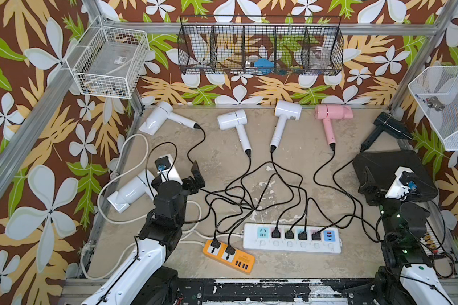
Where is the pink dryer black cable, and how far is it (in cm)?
(302, 235), 81.4 cm
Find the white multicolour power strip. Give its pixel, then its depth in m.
(256, 236), 0.838 m
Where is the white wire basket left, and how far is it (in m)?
(103, 61), 0.871 m
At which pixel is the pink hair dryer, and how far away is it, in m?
(327, 112), 1.135 m
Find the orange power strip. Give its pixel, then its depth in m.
(238, 260), 0.792 m
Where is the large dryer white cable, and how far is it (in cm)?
(101, 213), 91.8 cm
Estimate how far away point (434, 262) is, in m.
0.797
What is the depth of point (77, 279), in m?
0.830
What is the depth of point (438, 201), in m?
0.979
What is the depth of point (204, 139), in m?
1.114
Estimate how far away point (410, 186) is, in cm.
65.9
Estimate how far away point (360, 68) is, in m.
1.112
